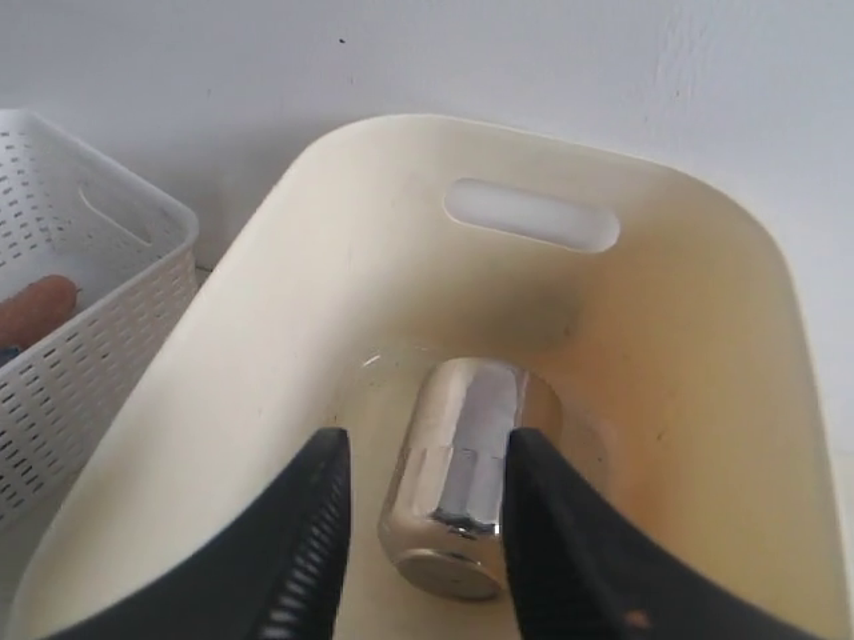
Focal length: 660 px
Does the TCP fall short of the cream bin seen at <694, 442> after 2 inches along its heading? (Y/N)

Y

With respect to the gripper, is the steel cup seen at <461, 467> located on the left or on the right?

right

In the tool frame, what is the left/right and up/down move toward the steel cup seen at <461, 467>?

right 0.5 inches, down 3.0 inches

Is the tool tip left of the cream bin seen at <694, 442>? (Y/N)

Y

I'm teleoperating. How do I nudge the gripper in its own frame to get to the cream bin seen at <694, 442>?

right 4.0 inches, down 2.7 inches, forward 4.5 inches

